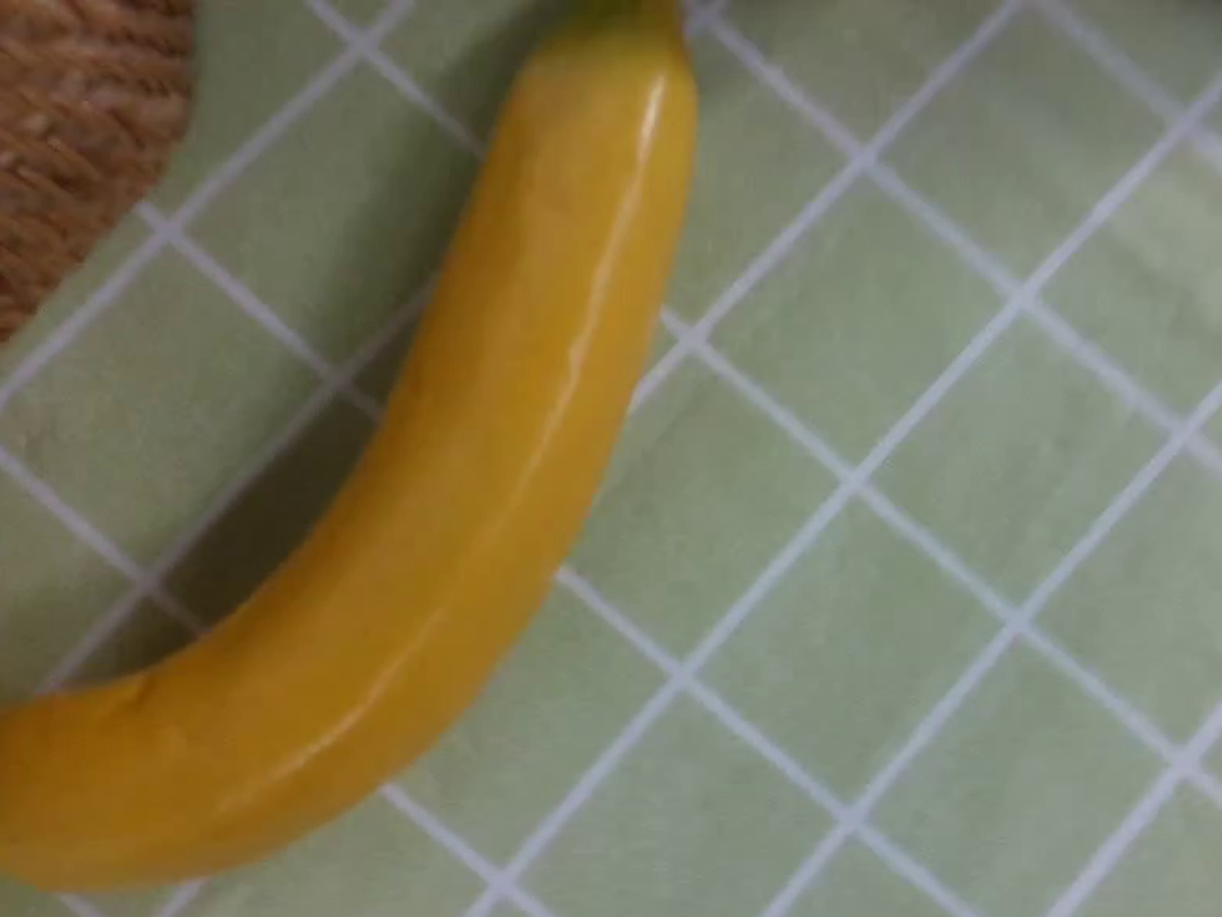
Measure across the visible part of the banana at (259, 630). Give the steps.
Real size ≈ 14.4 cm
Edges: (21, 880), (689, 180)
Size in pixels = √((689 - 21)² + (880 - 180)²) = 968 px
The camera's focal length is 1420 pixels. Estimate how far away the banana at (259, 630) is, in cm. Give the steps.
Distance = focal length · real size / size in pixels = 1420 · 14.4 / 968 = 21.1 cm
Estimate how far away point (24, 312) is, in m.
0.242
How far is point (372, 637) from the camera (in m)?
0.206
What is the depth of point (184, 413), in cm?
24.6
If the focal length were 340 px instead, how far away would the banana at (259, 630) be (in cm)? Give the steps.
Distance = focal length · real size / size in pixels = 340 · 14.4 / 968 = 5.1 cm
